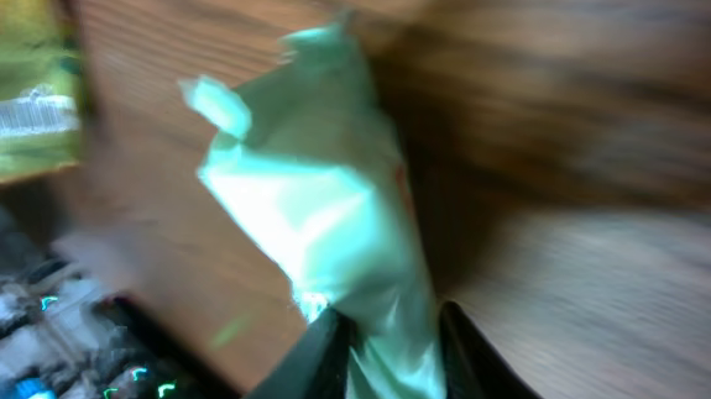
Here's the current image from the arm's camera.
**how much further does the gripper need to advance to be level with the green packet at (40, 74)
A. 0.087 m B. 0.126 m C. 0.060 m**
B

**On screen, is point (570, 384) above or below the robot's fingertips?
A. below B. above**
A

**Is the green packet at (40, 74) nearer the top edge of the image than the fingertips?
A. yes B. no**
A

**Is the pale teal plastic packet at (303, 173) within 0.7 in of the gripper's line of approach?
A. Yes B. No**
B

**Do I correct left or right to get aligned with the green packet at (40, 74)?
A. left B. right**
A

